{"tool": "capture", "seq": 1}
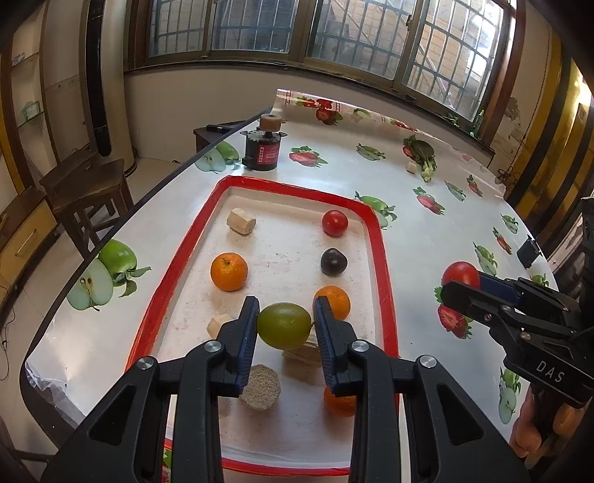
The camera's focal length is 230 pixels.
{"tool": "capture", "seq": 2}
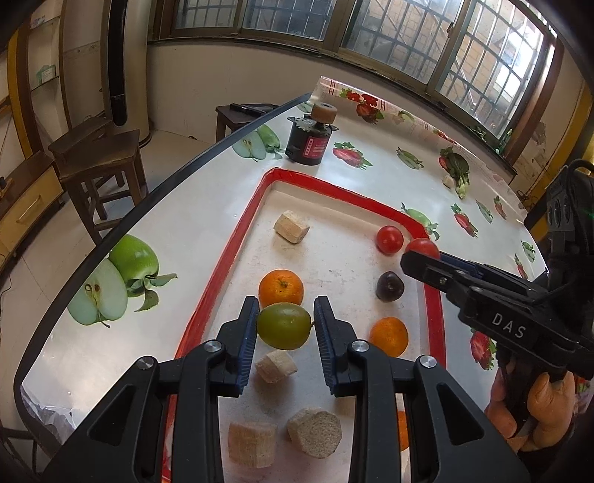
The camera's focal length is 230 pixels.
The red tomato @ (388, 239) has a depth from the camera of 22.5 cm.
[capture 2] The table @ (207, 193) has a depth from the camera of 22.4 cm.
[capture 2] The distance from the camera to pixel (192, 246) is 19.3 cm.
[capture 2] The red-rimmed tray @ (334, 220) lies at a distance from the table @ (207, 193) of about 14.2 cm.
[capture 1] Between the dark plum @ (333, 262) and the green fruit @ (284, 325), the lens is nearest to the green fruit.
